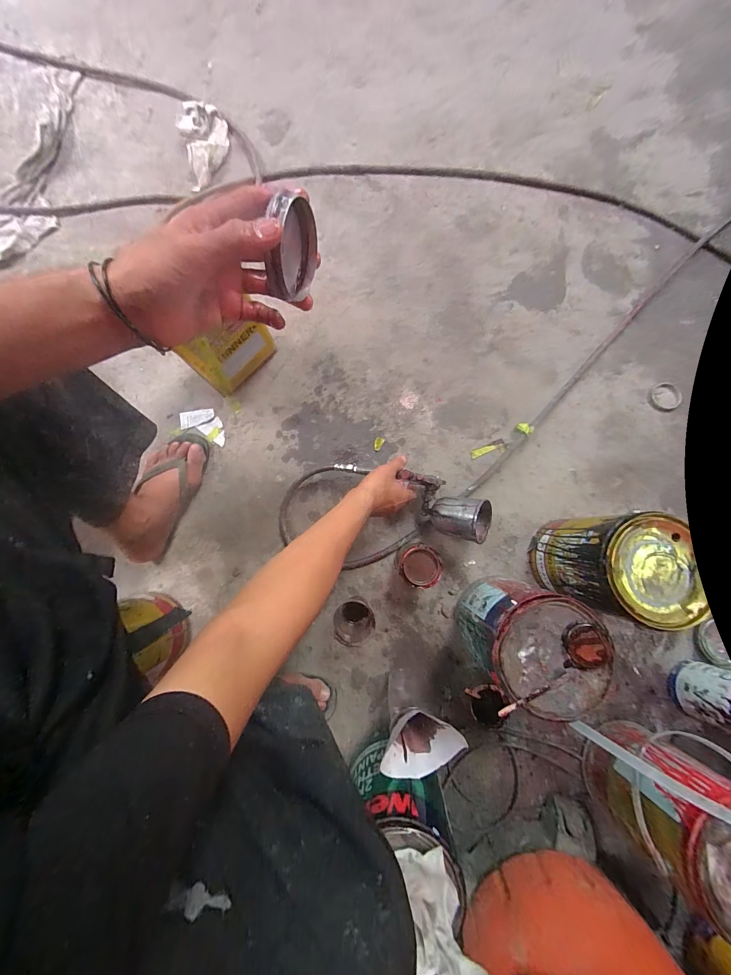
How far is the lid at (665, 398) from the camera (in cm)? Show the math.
Endpoints: (648, 398), (682, 398)
True size ≈ 7.3 cm
Size in the image = 682 − 648 = 34 px
Focal length ≈ 320 px
Depth = focal length × true size ÷ size in the image = 320 × 7.3 ÷ 34 = 68.7 cm
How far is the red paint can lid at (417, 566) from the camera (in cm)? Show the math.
Endpoints: (397, 566), (443, 566)
True size ≈ 7.8 cm
Size in the image = 443 − 397 = 46 px
Depth = focal length × true size ÷ size in the image = 320 × 7.8 ÷ 46 = 54.3 cm
